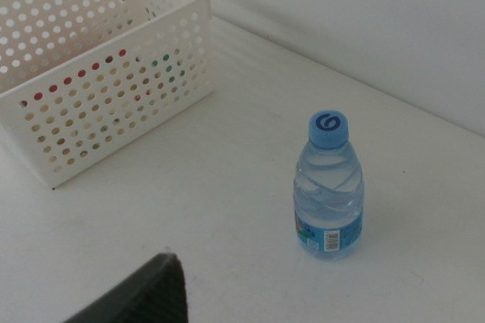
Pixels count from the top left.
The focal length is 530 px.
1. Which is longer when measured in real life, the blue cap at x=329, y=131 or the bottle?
bottle
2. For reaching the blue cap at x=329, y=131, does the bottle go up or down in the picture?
up
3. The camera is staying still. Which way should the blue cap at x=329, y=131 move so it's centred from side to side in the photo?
left
